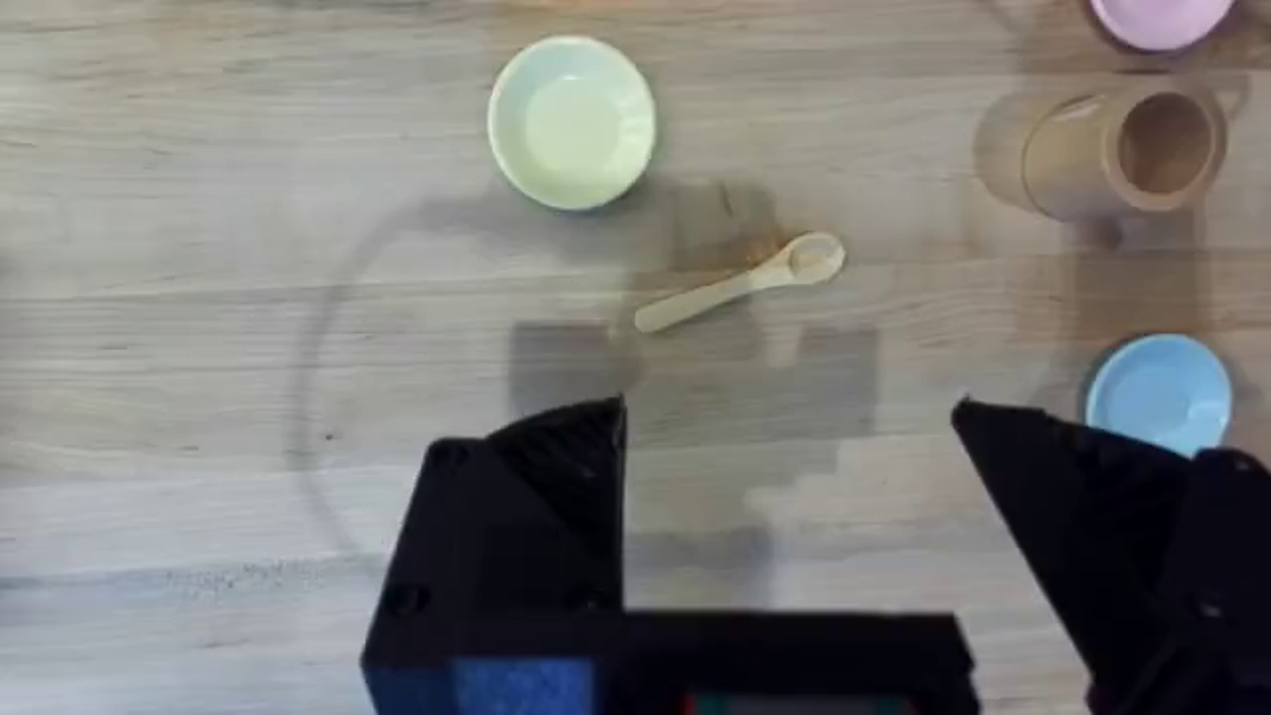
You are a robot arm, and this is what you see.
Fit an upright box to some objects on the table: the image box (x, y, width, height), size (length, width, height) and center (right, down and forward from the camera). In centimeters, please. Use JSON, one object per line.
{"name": "wooden cup", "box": [1023, 77, 204, 143], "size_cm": [6.2, 5.6, 5.7], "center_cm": [22.9, -9.6, 34.9]}

